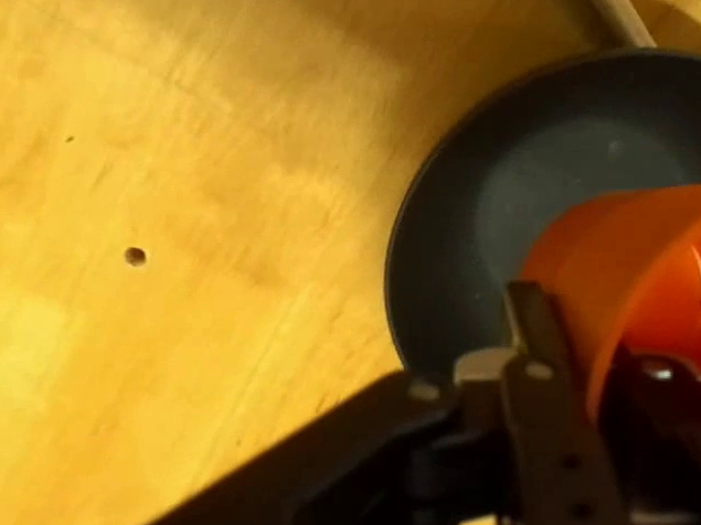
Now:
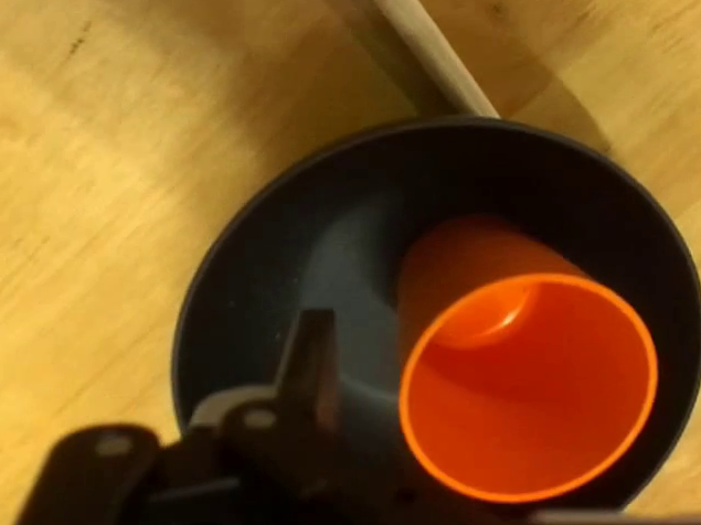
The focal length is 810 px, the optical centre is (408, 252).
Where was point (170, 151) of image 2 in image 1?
[445, 56]
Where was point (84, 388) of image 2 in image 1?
hidden
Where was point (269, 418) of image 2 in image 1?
on the gripper
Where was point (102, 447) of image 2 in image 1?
on the gripper
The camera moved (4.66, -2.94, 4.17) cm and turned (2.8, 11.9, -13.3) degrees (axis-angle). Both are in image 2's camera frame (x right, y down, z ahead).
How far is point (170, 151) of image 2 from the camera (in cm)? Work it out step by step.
Match in image 1: (445, 56)
Lens distortion: small
Corrected for the turn = (445, 56) rotated by (-2.8, -11.9, 13.3) degrees = (317, 90)
Shift in x = 317 − 170 = 147 px
Pixels from centre = 317 − 408 = -91 px
Depth = (focal length × move right − pixels from centre × move ahead) ÷ shift = (810 × 4.66 − (-91) × 4.17) ÷ 147 = (3774.6 − (-379.47)) ÷ 147 = 4154.07 ÷ 147 = 28.3 cm
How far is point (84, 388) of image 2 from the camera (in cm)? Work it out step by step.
Match in image 1: hidden, so can't triangulate
Estimated depth ≈ 31.6 cm
